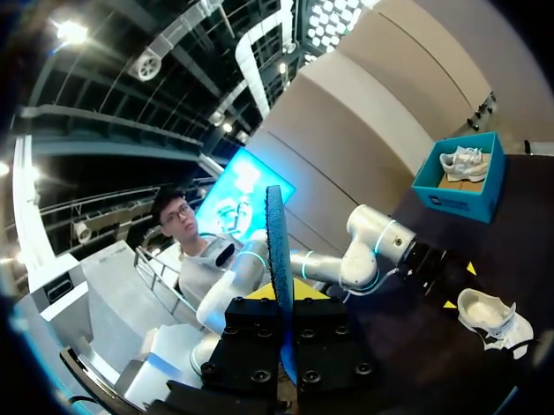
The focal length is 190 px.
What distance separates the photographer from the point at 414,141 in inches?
60.37

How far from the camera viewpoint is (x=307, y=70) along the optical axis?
138.4 centimetres

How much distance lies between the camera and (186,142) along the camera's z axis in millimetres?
6068

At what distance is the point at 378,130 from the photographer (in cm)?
145.0

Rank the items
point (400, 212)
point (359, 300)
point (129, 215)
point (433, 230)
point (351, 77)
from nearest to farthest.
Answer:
point (433, 230) < point (359, 300) < point (400, 212) < point (351, 77) < point (129, 215)

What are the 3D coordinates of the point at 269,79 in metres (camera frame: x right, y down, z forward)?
(-0.333, -4.568, 5.510)

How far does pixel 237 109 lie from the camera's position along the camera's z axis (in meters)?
6.115

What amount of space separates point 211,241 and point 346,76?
1.924 m

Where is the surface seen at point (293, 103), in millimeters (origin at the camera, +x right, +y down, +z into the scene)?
(146, -1012, 1601)

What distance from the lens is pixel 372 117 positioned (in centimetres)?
145.4

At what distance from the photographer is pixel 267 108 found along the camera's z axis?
6364 millimetres

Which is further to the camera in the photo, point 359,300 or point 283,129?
point 283,129

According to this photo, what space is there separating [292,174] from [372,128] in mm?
953

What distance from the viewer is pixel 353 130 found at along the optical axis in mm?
1539

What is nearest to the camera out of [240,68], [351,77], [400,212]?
[400,212]

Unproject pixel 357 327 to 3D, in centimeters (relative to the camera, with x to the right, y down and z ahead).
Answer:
(31.2, 47.4, 57.2)

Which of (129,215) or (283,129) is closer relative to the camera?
(283,129)

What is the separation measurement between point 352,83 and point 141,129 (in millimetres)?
5538

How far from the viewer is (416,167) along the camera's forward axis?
1.502 meters

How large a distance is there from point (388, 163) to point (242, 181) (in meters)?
1.438

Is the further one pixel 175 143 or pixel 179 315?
pixel 175 143

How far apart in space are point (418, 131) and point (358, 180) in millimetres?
1021

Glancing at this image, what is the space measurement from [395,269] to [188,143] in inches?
286.04
